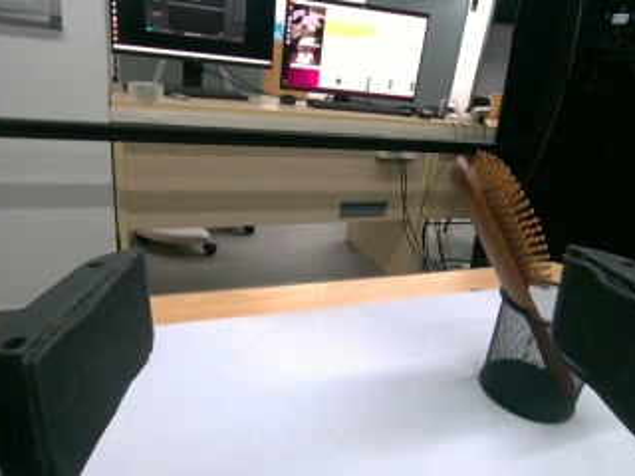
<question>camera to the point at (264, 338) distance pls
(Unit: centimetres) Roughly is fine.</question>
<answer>44</answer>
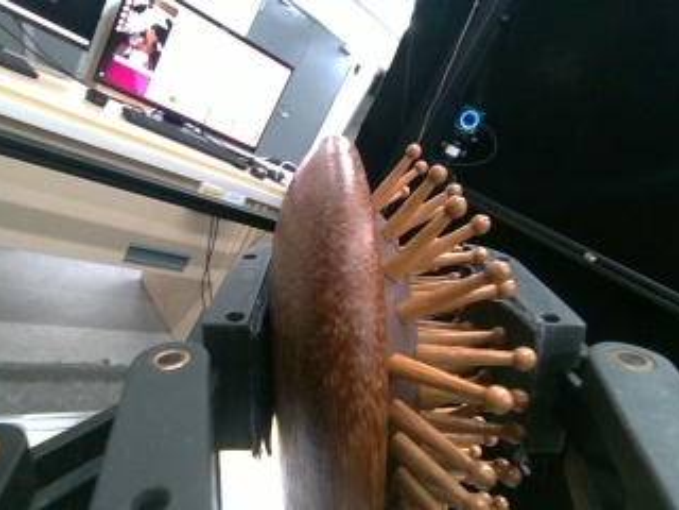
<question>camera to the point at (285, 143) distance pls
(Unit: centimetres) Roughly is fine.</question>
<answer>503</answer>
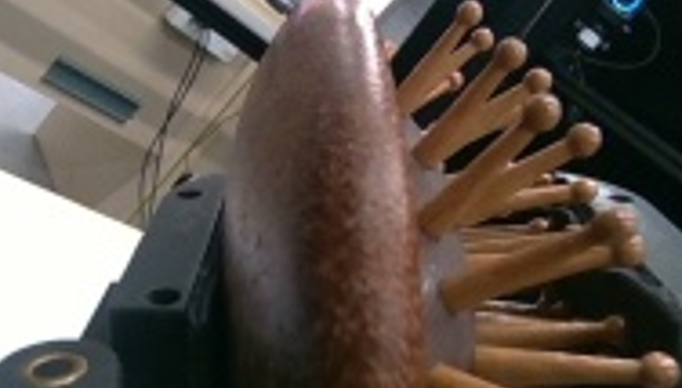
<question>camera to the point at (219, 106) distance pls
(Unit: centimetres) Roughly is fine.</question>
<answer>174</answer>
